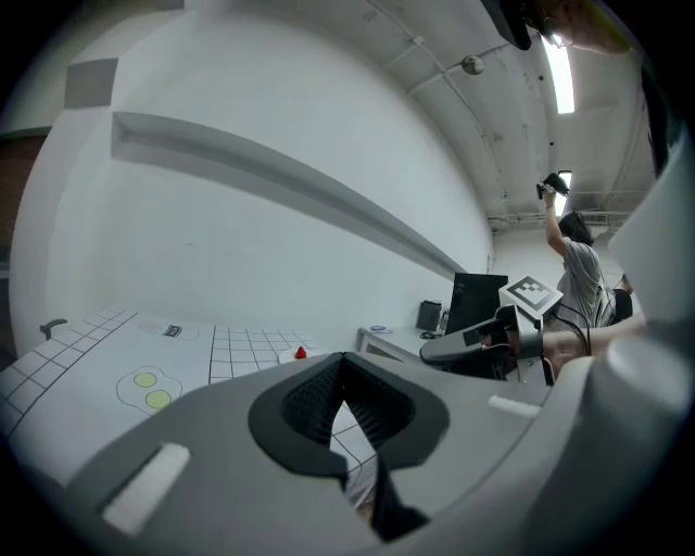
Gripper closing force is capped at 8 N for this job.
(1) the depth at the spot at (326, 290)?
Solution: 83.7 centimetres
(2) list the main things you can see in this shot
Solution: There's a gripper with black jaws, a table with a grid pattern, a small red object, a desk with a black monitor, a white tag marker, ceiling lights and a person with one arm raised.
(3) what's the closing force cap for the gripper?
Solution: The closing force cap is 8 N.
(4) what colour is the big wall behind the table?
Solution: The wall is white.
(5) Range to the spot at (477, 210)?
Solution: 238.1 centimetres
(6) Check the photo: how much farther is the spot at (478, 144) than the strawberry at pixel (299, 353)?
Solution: 106.0 centimetres
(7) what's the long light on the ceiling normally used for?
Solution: It's used to light up the room.
